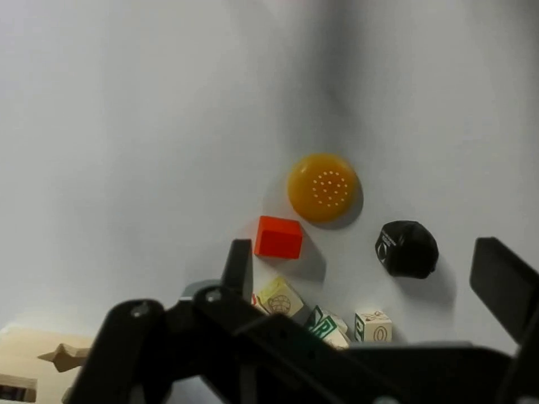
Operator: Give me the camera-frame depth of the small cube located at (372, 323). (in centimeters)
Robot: about 41.9 cm
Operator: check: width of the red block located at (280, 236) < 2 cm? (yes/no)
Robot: no
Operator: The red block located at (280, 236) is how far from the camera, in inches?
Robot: about 15.0 in
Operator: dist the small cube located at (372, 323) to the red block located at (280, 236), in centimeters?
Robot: about 13.6 cm
